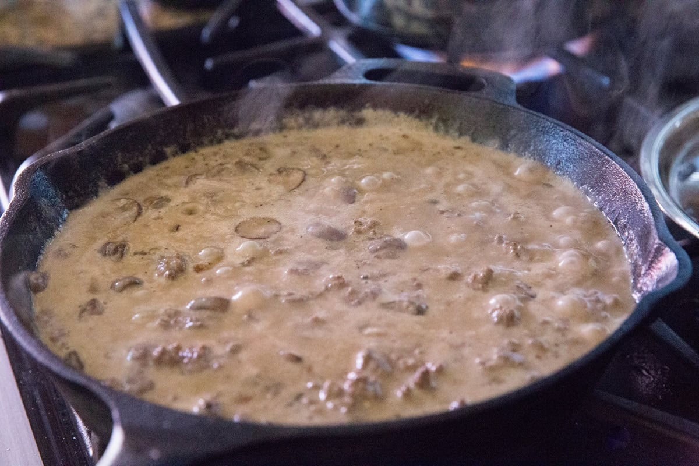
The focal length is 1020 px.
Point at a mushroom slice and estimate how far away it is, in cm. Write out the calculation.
Location: (258, 228)
Opposite edges: (235, 230), (281, 226)
Size in the image = √((281 - 235)² + (230 - 226)²) = 46 px
Real size ≈ 2.2 cm
Distance = focal length · real size / size in the image = 1020 · 2.2 / 46 = 48.8 cm
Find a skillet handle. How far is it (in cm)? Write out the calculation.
Location: (429, 77)
Opposite edges: (322, 80), (514, 86)
Size in the image = √((514 - 322)² + (86 - 80)²) = 192 px
Real size ≈ 10.7 cm
Distance = focal length · real size / size in the image = 1020 · 10.7 / 192 = 56.8 cm
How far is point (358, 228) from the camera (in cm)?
49.1
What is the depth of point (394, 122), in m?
0.575
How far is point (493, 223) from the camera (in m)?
0.496
